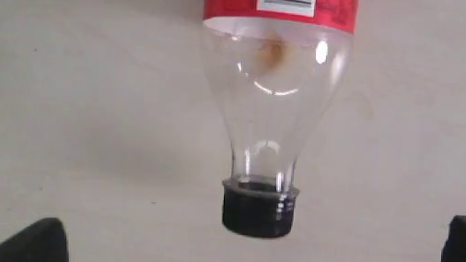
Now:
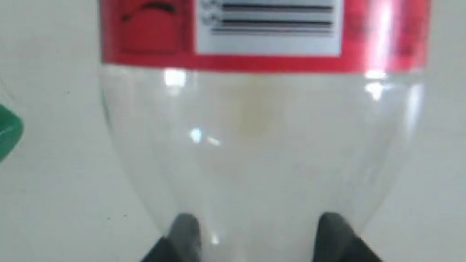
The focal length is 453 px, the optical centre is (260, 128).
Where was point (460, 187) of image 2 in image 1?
out of view
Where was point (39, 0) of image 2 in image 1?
out of view
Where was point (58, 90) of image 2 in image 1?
out of view
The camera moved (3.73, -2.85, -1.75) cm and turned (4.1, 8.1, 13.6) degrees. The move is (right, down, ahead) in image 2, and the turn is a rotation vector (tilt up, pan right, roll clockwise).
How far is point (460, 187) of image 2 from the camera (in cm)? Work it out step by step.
Same point in image 1: out of view, so can't triangulate
Estimated depth ≈ 26.9 cm
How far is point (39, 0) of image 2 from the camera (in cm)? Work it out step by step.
Same point in image 1: out of view, so can't triangulate
Estimated depth ≈ 23.0 cm
